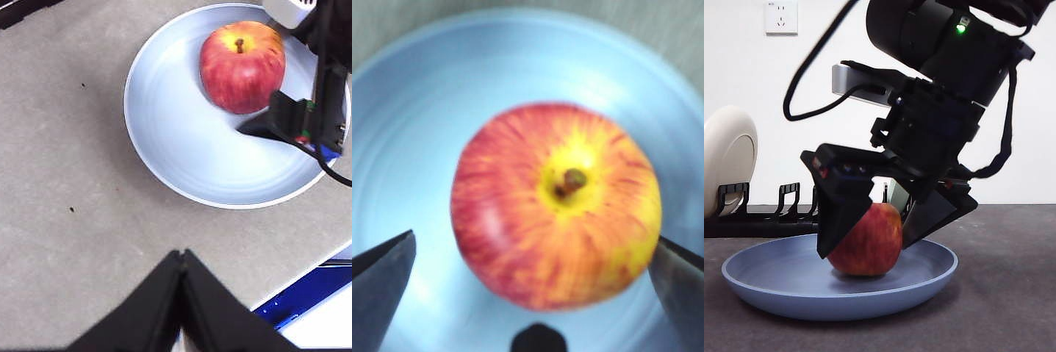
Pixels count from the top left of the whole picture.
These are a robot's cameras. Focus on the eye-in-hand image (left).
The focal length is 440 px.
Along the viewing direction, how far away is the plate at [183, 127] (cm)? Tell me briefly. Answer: From where the picture was taken, the plate at [183, 127] is about 39.7 centimetres away.
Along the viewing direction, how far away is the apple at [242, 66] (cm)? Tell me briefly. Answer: From where the picture was taken, the apple at [242, 66] is about 37.2 centimetres away.
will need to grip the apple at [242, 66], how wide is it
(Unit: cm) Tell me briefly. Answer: To fit around the apple at [242, 66], the fingers should spread 7.5 centimetres.
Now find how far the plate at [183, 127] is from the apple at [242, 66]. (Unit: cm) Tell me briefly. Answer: As the crow flies, the apple at [242, 66] to the plate at [183, 127] is 7.5 centimetres.
